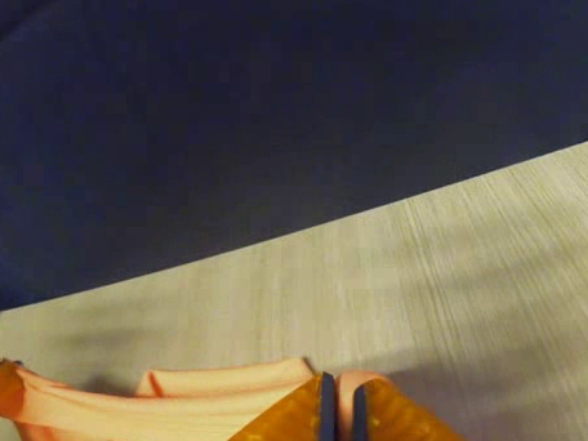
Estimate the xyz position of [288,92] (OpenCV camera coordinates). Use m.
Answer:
(-0.005, -0.097, 0.265)

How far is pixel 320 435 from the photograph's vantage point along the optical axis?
10.3cm

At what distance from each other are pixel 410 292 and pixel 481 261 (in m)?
0.057

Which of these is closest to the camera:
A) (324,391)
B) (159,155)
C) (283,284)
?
(324,391)

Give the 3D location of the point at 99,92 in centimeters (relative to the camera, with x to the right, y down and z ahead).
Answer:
(-14.0, -10.1, 25.8)

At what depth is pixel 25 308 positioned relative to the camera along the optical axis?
0.496 meters

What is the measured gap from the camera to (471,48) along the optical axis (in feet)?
0.768

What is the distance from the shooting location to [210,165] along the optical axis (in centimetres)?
31.5

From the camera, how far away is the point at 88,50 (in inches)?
9.10

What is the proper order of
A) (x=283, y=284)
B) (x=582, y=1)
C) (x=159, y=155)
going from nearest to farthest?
(x=582, y=1) < (x=159, y=155) < (x=283, y=284)

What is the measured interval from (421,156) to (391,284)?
116mm

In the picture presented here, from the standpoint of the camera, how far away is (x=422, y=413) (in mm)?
113

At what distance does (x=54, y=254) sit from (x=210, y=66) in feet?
1.010

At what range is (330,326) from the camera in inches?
11.27

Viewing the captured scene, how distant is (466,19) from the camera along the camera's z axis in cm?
21.8

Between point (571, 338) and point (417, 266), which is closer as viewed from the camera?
point (571, 338)

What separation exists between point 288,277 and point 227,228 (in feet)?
0.259

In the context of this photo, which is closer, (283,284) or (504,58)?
(504,58)

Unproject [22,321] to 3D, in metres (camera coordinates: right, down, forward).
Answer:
(-0.384, 0.162, 0.473)

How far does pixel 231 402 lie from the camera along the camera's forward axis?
0.242 meters

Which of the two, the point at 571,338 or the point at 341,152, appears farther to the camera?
the point at 341,152

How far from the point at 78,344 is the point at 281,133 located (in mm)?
333

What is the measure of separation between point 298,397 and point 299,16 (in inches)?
8.95
